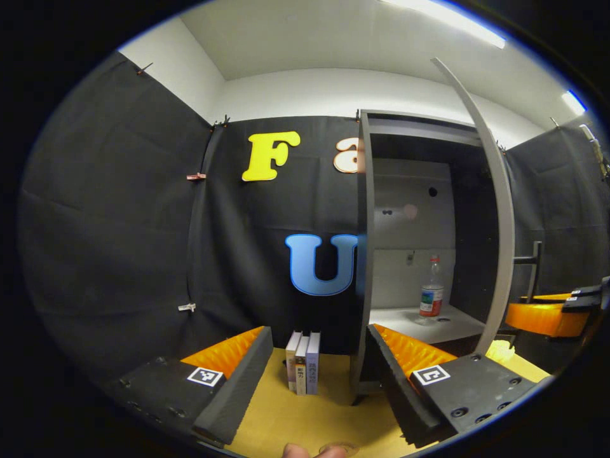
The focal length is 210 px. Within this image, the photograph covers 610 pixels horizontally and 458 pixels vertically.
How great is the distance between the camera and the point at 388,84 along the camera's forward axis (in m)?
1.05

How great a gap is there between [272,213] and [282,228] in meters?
0.10

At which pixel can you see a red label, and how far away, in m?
(436, 306), 0.461 m

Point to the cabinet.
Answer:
(364, 254)

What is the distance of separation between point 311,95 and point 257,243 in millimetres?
1108

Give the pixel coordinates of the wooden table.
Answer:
(318, 414)

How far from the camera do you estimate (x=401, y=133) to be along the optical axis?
0.44 m

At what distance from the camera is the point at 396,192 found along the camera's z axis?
698 mm

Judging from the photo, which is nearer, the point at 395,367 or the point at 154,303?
the point at 395,367

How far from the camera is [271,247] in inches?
36.73

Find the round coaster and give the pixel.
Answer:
(347, 446)

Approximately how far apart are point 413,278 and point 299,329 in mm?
595

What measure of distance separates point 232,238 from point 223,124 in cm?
81.5

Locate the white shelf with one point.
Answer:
[458,327]

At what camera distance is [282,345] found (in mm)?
879

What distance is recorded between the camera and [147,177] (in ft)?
2.09

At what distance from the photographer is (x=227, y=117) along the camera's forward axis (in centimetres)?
107.9

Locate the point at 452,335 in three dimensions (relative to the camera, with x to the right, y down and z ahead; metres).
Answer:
(0.384, 0.320, 0.360)

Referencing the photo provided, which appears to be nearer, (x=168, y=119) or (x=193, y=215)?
(x=168, y=119)

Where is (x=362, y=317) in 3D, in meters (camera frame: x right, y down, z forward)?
(0.124, 0.219, 0.393)

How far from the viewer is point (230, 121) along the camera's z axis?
3.513ft
